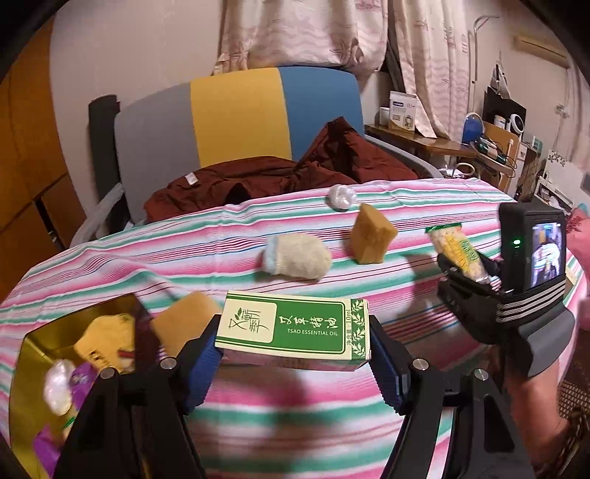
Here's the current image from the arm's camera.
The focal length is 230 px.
### What depth does the camera see the green oil box at pixel (293, 334) at, in meters? Tell me briefly.
0.093 metres or so.

### What depth does the camera see the spot at pixel (353, 322) at, in meters? Tell me briefly.
0.095 metres or so.

### What depth does the camera see the spot at pixel (274, 88) at, in meters? Tell me briefly.
0.739 metres or so.

### What depth does the camera see the spot at pixel (208, 165) at, in meters? Tell me briefly.
0.815 metres or so.

### What depth does the camera see the spot at pixel (302, 309) at, in meters? Tell me briefly.
0.100 metres or so.

### What depth does the camera see the spot at pixel (221, 329) at, in meters? Tell me briefly.
0.095 metres or so.

